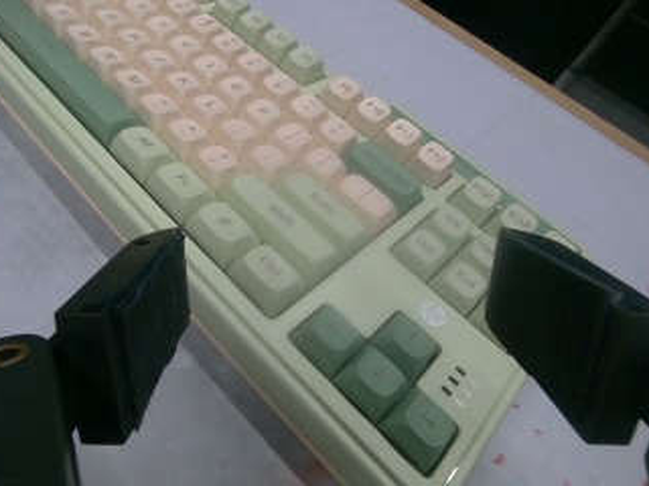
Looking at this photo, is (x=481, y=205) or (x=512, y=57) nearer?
(x=481, y=205)

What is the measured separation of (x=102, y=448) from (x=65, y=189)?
4.08 inches

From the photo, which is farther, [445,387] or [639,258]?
[639,258]

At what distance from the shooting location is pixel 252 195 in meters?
0.163

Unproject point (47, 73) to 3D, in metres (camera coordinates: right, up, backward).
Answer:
(-0.115, 0.070, -0.176)

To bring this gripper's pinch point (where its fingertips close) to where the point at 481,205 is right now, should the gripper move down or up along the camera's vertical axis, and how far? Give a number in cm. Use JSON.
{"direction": "up", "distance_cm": 2.3}

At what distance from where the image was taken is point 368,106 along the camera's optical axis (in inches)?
8.44

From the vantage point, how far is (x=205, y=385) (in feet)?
0.471

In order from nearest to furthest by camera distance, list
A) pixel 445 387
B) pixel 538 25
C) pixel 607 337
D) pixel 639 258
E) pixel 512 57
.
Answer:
pixel 607 337, pixel 445 387, pixel 639 258, pixel 538 25, pixel 512 57

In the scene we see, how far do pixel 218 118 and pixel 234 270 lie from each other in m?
0.075

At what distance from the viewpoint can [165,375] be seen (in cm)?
14.1

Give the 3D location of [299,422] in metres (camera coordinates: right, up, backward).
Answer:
(-0.008, -0.054, -0.133)

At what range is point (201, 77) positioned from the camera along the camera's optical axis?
0.663 ft

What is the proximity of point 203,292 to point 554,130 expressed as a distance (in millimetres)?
329

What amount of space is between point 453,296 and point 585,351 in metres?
0.091

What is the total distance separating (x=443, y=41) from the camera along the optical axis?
0.408 meters

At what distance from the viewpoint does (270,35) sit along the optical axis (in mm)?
230

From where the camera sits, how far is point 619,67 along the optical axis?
4.528ft

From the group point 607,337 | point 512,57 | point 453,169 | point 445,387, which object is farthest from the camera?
point 512,57

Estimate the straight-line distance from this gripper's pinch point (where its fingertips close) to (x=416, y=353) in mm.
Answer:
50

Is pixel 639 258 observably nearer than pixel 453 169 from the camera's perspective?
No

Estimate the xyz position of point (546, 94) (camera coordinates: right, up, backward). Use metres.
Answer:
(0.206, 0.139, -0.418)

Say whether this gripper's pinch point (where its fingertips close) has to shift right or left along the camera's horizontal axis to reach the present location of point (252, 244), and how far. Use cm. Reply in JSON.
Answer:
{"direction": "left", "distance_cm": 2.9}

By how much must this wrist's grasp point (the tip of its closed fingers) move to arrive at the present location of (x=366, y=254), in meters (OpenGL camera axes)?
(0.012, 0.002, -0.057)

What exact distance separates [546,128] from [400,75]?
12.6cm

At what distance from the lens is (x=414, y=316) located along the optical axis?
159 millimetres

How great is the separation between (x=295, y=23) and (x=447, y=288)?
262mm
